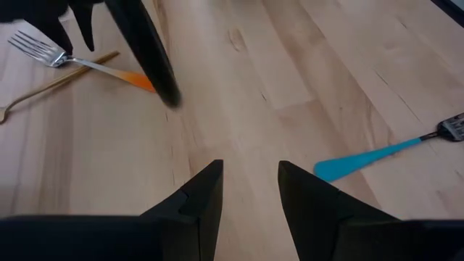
the gold fork at [63, 80] offset from gripper (L/R) (cm; count right as positive): -20.9
distance from fingertips to the handle at [334, 169] (cm): 11.8
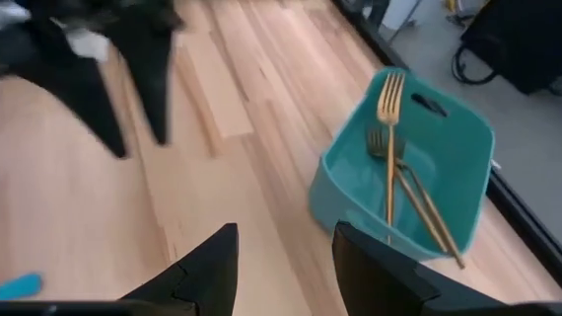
the gold utensil at [389, 102] offset from gripper (L/R) (cm; use signs: + is right): 14.4
distance from fingertips to the pale blue handle at [23, 286] (cm): 26.2
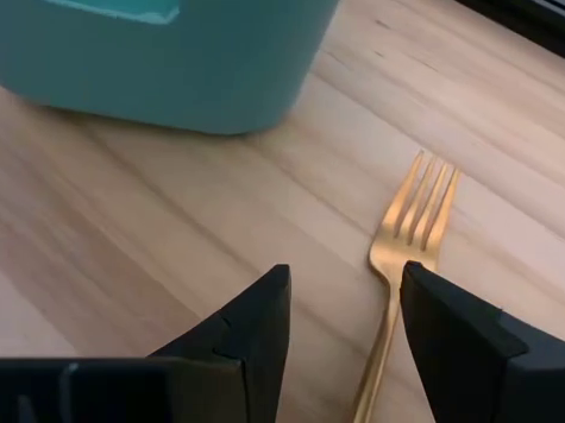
the teal bin at [177, 61] offset from gripper (L/R) (cm; use signs: + is right): -4.9
distance from fingertips to the gold fork at [409, 240] (cm): 4.3
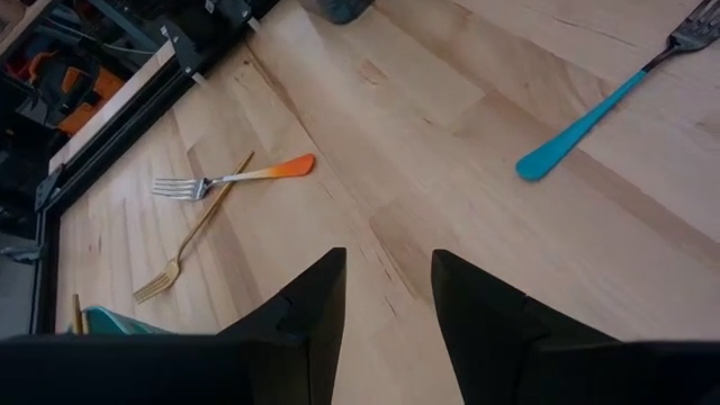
the blue-handled fork at [695, 34] offset from gripper (L/R) (cm; count right as positive): 19.4
distance from fingertips to the handle at [536, 164] (cm): 17.0
